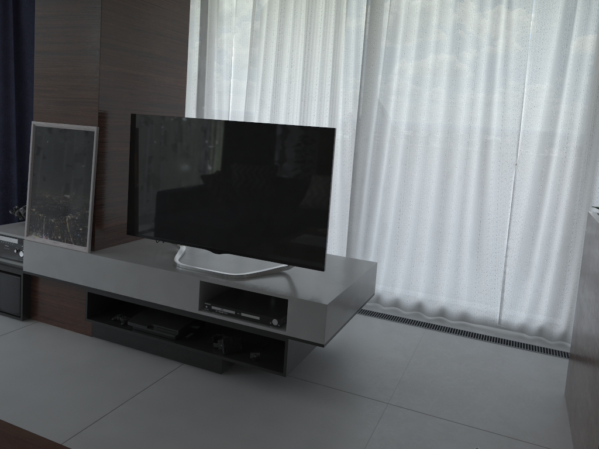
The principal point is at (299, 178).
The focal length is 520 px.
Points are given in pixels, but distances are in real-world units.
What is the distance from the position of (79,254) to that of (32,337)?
1.79 feet

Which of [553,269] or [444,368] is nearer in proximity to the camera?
[444,368]

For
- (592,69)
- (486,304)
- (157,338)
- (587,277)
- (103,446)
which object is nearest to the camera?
(103,446)

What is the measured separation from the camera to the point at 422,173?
11.9 feet

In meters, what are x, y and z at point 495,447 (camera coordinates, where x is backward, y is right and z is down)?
(-2.18, 0.83, 1.14)

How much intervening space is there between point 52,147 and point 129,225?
24.7 inches

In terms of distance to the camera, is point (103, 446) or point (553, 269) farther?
point (553, 269)

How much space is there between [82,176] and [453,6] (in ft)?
8.57

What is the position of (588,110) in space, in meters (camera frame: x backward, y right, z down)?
(-3.19, 1.79, -0.42)

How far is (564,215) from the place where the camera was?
3320 millimetres

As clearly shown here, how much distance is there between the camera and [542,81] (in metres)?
3.30

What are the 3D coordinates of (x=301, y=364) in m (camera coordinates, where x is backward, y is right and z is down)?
(-2.81, 0.01, 1.01)

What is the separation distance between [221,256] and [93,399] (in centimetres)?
98

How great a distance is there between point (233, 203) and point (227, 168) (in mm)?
187

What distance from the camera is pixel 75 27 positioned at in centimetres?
286

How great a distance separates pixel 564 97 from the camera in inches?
129

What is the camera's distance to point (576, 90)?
3202 millimetres

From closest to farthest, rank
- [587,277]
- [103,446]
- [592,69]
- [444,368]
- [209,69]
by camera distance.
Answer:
1. [103,446]
2. [587,277]
3. [444,368]
4. [592,69]
5. [209,69]

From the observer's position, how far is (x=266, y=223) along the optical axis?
2637 mm

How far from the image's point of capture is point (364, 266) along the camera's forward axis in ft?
9.85

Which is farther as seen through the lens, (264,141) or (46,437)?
(264,141)

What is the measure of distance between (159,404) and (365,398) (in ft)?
3.17

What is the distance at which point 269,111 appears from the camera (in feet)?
13.6
